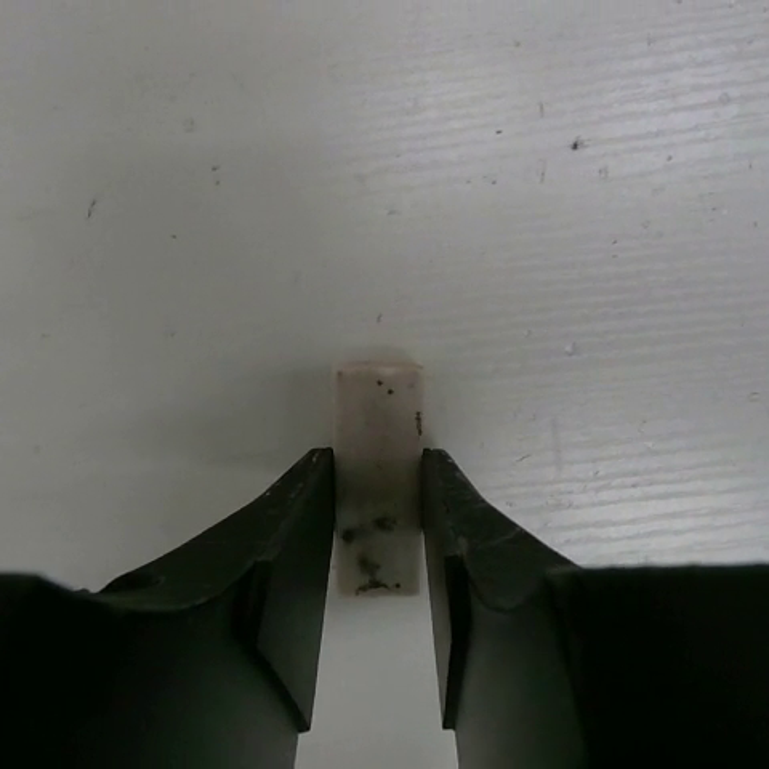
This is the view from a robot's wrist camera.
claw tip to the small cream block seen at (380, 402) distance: 0.6 inches
